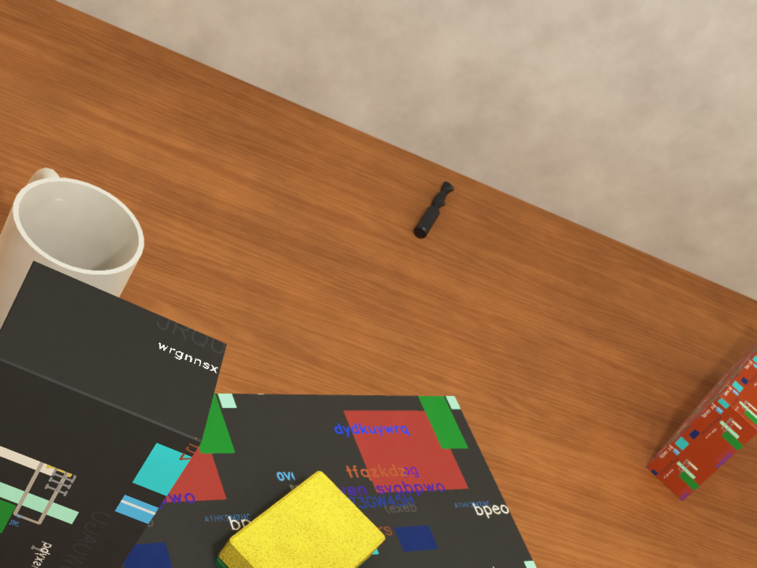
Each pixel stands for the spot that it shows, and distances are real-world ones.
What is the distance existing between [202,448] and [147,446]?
0.215 metres

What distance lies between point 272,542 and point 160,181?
323 mm

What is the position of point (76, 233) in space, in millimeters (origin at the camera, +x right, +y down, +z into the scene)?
(-181, -30, 734)

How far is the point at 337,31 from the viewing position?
40.03 inches

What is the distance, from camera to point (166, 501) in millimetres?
705

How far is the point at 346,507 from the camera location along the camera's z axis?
0.733 metres

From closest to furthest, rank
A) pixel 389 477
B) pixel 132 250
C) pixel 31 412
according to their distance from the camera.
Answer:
pixel 31 412
pixel 132 250
pixel 389 477

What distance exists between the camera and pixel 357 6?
3.287 ft

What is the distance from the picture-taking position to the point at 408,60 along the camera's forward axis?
40.79 inches

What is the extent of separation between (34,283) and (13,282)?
0.139 metres

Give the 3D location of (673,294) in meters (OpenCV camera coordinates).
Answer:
(0.277, 0.010, 1.152)

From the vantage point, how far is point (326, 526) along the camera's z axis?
2.346 ft

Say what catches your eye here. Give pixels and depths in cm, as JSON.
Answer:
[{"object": "sponge", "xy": [304, 532], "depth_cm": 70.4}]

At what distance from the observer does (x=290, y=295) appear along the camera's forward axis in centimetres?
88.4

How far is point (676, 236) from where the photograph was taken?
1168mm

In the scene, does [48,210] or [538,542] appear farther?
[538,542]

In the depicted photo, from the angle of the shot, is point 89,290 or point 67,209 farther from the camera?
point 67,209

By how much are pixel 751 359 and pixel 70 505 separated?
58.3 cm
